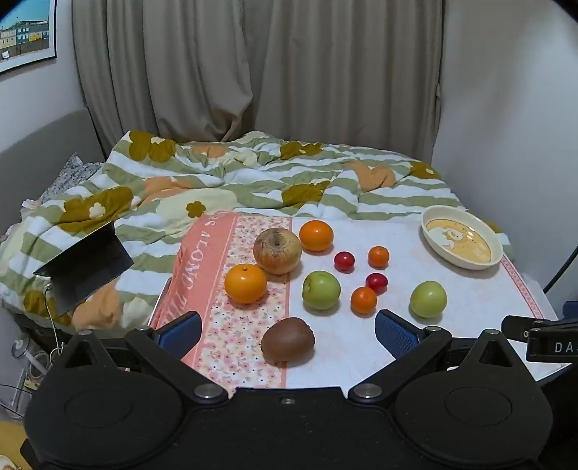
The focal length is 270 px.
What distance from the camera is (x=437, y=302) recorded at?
1.069ft

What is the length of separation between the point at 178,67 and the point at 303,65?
0.675 m

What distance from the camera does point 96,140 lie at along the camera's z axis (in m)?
1.261

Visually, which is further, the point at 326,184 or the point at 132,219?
the point at 326,184

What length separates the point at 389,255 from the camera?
44.8 cm

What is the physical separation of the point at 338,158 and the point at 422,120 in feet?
2.393

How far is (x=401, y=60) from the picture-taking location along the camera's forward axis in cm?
114.9

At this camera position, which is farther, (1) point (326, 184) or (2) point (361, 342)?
(1) point (326, 184)

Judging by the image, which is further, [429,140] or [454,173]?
[429,140]

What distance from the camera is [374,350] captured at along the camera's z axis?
0.317 meters

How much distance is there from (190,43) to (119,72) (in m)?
0.460

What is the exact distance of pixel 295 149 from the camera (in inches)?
48.96

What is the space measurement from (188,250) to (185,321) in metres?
0.343

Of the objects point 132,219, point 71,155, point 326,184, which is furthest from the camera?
point 71,155

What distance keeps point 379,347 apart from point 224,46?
1423 mm

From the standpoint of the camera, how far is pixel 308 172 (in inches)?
41.21

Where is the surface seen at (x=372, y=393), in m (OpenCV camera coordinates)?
(0.021, 0.036, 0.059)

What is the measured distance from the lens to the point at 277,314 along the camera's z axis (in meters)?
0.362

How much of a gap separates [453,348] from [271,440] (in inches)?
3.06

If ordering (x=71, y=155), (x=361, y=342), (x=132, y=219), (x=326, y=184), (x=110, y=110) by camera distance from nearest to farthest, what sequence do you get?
1. (x=361, y=342)
2. (x=132, y=219)
3. (x=326, y=184)
4. (x=71, y=155)
5. (x=110, y=110)

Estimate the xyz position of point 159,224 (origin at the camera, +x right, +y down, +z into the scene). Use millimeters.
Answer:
(-418, -91, 809)

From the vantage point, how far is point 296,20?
1.029 m

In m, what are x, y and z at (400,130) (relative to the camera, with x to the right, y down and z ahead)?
(0.705, -0.760, 1.464)
